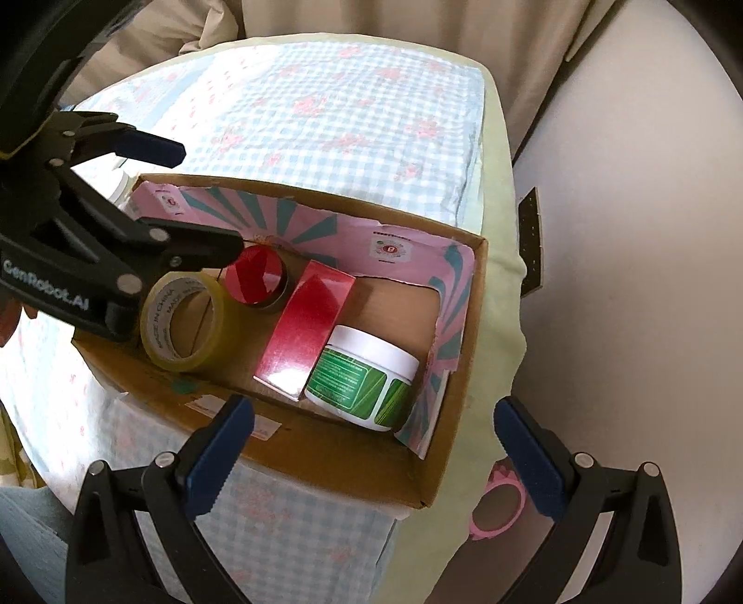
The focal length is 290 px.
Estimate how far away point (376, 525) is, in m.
0.204
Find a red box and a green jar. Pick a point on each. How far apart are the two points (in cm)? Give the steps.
Red box: pixel (307, 335), depth ≈ 20.7 cm
Green jar: pixel (360, 379), depth ≈ 18.1 cm
Gap across the image ≈ 4.8 cm
Depth gap = 20.7 - 18.1 = 2.6 cm
Total distance = √(gap across the image² + depth gap²) = √(4.8² + 2.6²) = 5.5 cm
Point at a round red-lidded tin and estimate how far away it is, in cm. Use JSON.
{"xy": [257, 279], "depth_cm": 22.1}
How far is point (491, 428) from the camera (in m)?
0.243
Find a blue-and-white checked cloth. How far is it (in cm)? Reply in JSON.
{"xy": [353, 107], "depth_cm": 31.4}
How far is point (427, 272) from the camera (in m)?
0.221
